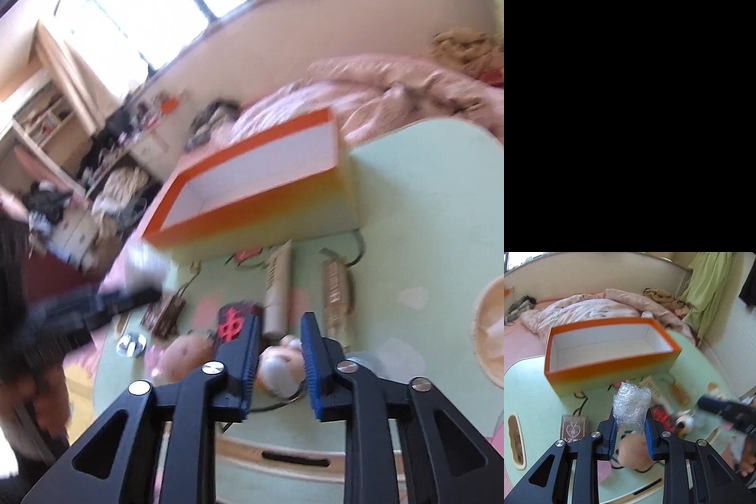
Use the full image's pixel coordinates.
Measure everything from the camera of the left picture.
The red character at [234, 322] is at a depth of 176mm.
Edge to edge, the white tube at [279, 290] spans 19mm.
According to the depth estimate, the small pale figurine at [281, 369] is 133mm from the camera.
